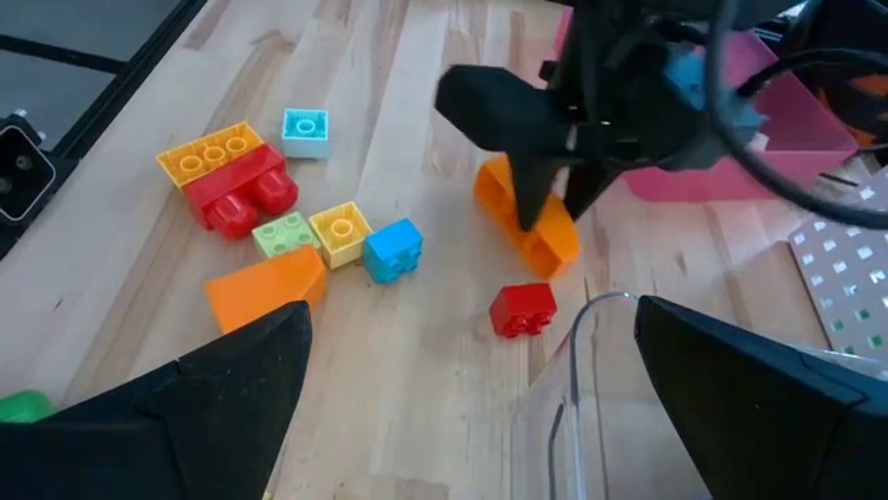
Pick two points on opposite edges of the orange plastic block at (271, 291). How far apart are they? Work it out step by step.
True span ~ 6.1 cm
Opposite edges: (214, 312), (325, 272)
Apparent span = sqrt((325 - 214)**2 + (312 - 272)**2) = 118 px
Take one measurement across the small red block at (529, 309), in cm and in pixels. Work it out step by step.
True span ~ 4.2 cm
Opposite edges: (490, 314), (556, 306)
Apparent span = sqrt((556 - 490)**2 + (314 - 306)**2) = 66 px
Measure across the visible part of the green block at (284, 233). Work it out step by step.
True span ~ 3.5 cm
Opposite edges: (254, 239), (311, 229)
Apparent span = sqrt((311 - 254)**2 + (239 - 229)**2) = 58 px
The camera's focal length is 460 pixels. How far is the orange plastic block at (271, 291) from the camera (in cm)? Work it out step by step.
Depth = focal length * true span / apparent span = 460 * 6.1 / 118 = 23.8 cm
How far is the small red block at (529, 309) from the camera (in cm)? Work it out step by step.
Depth = focal length * true span / apparent span = 460 * 4.2 / 66 = 29.3 cm
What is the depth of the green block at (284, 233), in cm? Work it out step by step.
Depth = focal length * true span / apparent span = 460 * 3.5 / 58 = 27.8 cm
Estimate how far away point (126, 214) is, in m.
0.29
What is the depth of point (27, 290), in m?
0.25
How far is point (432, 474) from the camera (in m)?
0.24
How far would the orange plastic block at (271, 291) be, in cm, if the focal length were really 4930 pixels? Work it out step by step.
Depth = focal length * true span / apparent span = 4930 * 6.1 / 118 = 254.9 cm
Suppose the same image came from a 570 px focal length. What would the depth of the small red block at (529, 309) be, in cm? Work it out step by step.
Depth = focal length * true span / apparent span = 570 * 4.2 / 66 = 36.3 cm
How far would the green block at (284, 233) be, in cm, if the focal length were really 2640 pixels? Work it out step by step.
Depth = focal length * true span / apparent span = 2640 * 3.5 / 58 = 159.3 cm
